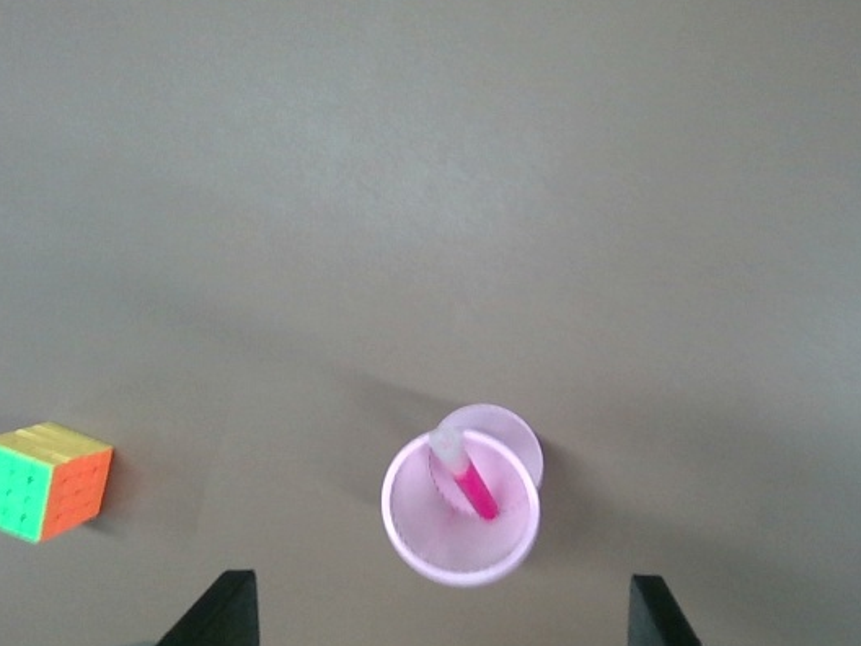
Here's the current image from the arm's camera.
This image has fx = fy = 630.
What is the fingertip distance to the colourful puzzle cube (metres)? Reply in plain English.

From the fingertips, the distance to the colourful puzzle cube comes to 0.409 m.

